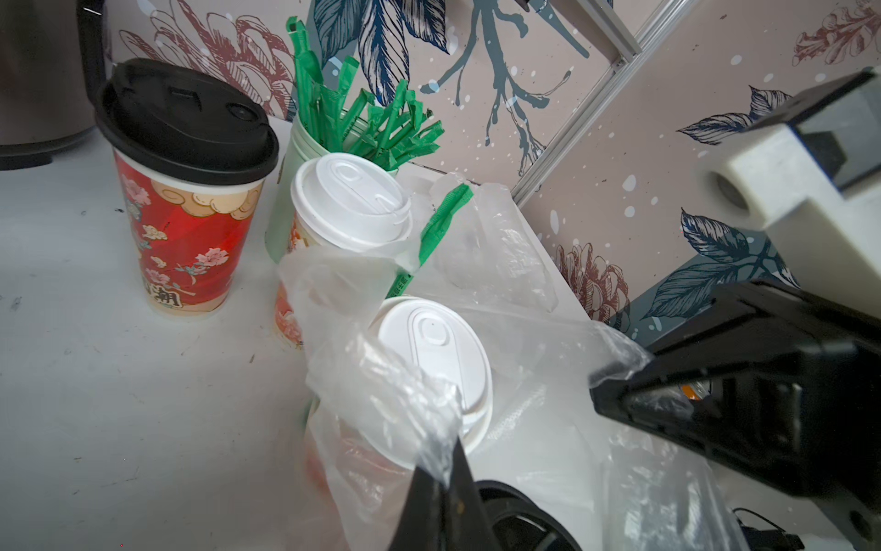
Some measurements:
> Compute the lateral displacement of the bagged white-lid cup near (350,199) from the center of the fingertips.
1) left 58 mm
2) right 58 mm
1)
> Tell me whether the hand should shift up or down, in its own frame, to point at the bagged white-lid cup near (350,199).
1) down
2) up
2)
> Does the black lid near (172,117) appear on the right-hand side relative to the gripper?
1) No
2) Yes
1)
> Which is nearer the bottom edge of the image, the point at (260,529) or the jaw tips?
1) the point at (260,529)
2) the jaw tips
1)
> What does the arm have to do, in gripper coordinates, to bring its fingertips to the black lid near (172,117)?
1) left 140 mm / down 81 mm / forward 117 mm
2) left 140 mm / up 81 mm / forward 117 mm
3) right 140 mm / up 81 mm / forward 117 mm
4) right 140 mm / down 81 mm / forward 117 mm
2)
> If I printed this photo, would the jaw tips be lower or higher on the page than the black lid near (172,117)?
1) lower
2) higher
1)
